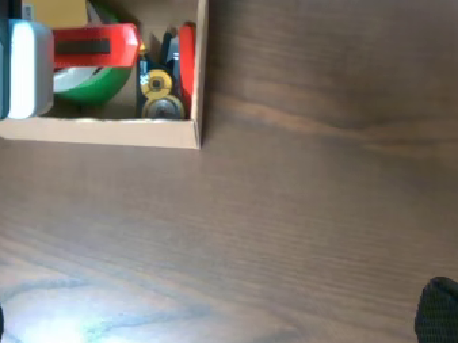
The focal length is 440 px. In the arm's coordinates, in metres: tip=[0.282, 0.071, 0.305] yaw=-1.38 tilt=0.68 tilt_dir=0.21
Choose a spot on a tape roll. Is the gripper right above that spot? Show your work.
Tape roll: at (163, 107)
Where the gripper would land: (211, 276)
Gap right in the picture ≈ -0.045 m
Gap up in the picture ≈ 0.149 m
Picture right, in the arm's axes = (cos(yaw), sin(yaw)) = (cos(-1.38), sin(-1.38)) = (0.190, -0.982)
Picture up, in the arm's axes = (-sin(yaw), cos(yaw)) = (0.982, 0.190)
Move = gap right × picture right + gap up × picture up = -0.045 × (0.190, -0.982) + 0.149 × (0.982, 0.190) = (0.138, 0.072) m
New position = tip + move = (0.282, 0.071) + (0.138, 0.072) = (0.420, 0.143) m
Distance to move = √(0.138² + 0.072²) = 0.156 m
Lined up (within 0.02 m)? 0.156 ≥ 0.02, so no
